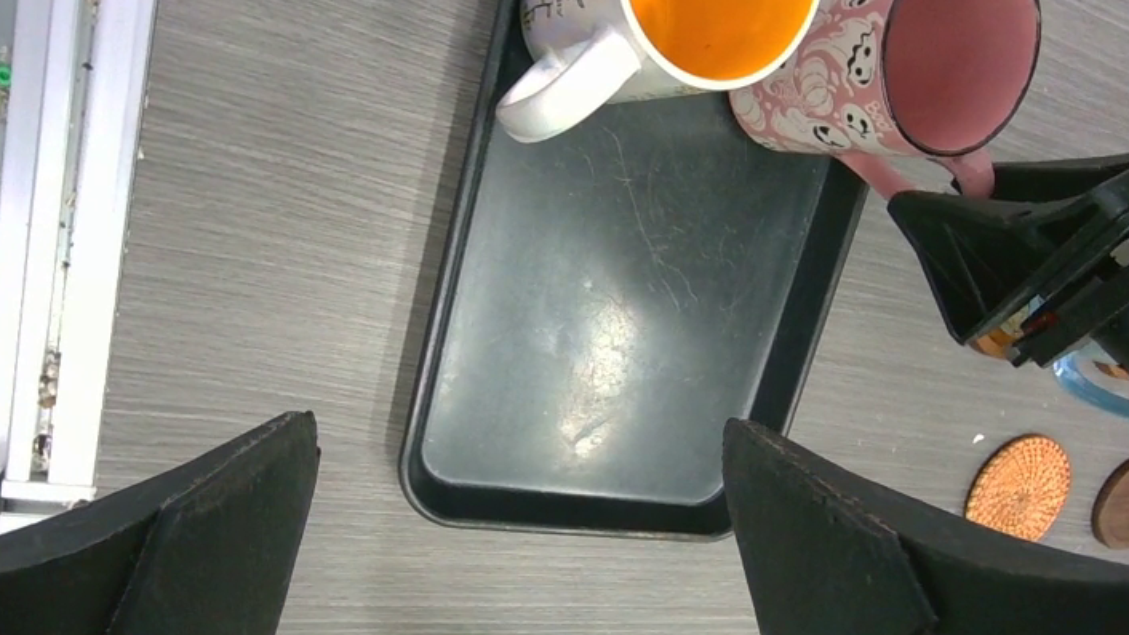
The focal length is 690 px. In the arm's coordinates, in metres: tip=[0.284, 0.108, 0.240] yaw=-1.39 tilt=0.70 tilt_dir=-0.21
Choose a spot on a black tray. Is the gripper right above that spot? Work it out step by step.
Black tray: at (650, 243)
Where the gripper would land: (390, 281)
Error right in the picture: about 0.149 m
Error up in the picture: about 0.014 m
Picture right, in the arm's axes = (cos(yaw), sin(yaw)) = (cos(-1.39), sin(-1.39)) = (0.180, -0.984)
Picture up, in the arm's axes = (-sin(yaw), cos(yaw)) = (0.984, 0.180)
Move = error right * picture right + error up * picture up = 0.149 * (0.180, -0.984) + 0.014 * (0.984, 0.180) = (0.041, -0.144) m
Target = tip + move = (0.284, 0.108) + (0.041, -0.144) = (0.325, -0.036) m
Length of the move = sqrt(0.041^2 + (-0.144)^2) = 0.150 m
Lined up (within 0.02 m)? 0.150 >= 0.02, so no
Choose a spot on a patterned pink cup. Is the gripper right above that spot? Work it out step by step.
Patterned pink cup: at (904, 79)
Where the gripper would land: (390, 281)
Error right in the picture: about 0.229 m
Error up in the picture: about 0.096 m
Picture right, in the arm's axes = (cos(yaw), sin(yaw)) = (cos(-1.39), sin(-1.39)) = (0.180, -0.984)
Picture up, in the arm's axes = (-sin(yaw), cos(yaw)) = (0.984, 0.180)
Move = error right * picture right + error up * picture up = 0.229 * (0.180, -0.984) + 0.096 * (0.984, 0.180) = (0.136, -0.208) m
Target = tip + move = (0.284, 0.108) + (0.136, -0.208) = (0.420, -0.100) m
Length of the move = sqrt(0.136^2 + (-0.208)^2) = 0.249 m
Lined up (within 0.02 m)? 0.249 >= 0.02, so no
